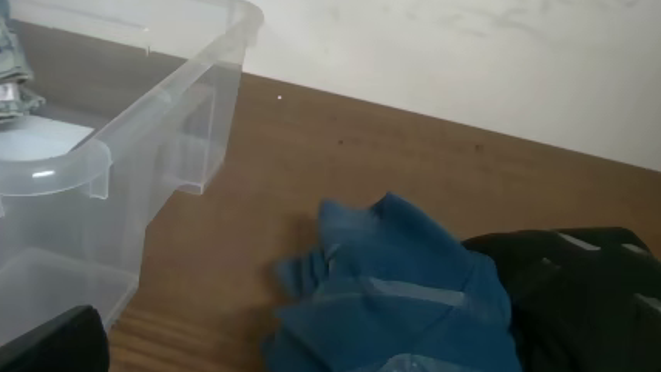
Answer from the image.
### which way would the container at (0, 238) have to go, left or right, to be in the middle of the frame horizontally?
Right

### Would the black garment at (573, 273) need to be nudged right or left to be horizontally centred in the image?
Left

### Does moving the black garment at (573, 273) to where the container at (0, 238) is mean moving it farther from the camera or closer to the camera?
Closer

